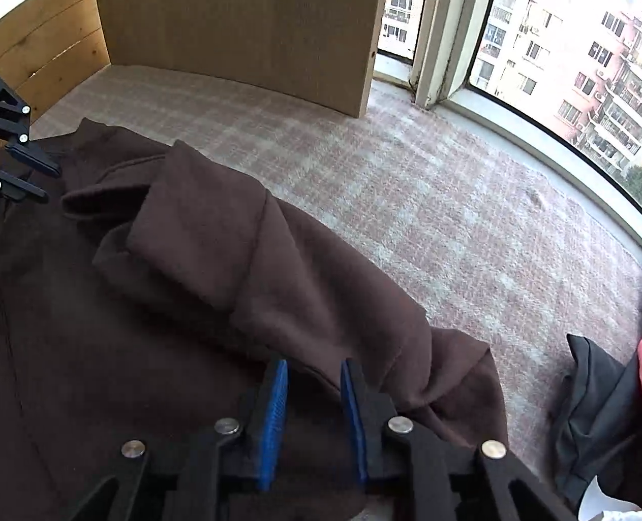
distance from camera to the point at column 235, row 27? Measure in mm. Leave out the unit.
284
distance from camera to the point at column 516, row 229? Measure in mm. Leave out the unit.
284
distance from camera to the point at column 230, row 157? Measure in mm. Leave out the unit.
323
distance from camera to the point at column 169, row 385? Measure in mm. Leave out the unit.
188
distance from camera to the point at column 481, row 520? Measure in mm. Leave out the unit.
46
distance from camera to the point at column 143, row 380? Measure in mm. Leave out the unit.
188
